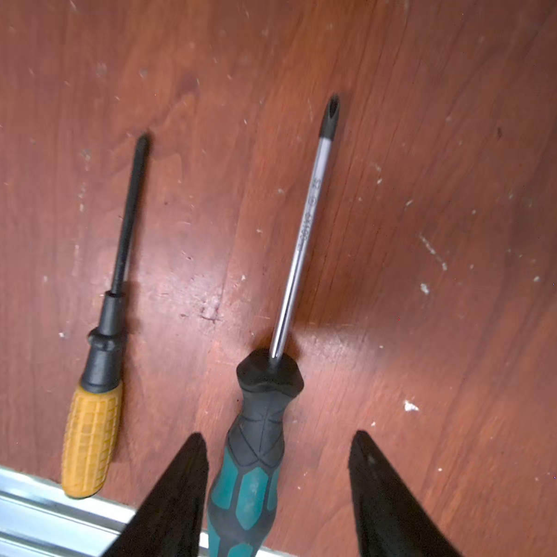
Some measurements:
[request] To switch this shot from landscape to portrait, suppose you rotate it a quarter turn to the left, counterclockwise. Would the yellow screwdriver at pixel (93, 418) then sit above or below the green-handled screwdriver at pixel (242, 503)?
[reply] below
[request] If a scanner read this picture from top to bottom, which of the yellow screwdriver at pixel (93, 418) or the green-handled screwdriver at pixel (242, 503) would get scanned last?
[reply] the green-handled screwdriver
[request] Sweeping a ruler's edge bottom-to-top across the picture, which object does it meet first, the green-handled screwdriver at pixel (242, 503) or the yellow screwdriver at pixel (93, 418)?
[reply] the green-handled screwdriver
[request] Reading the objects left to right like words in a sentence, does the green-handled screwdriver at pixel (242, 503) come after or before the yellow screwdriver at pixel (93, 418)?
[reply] after
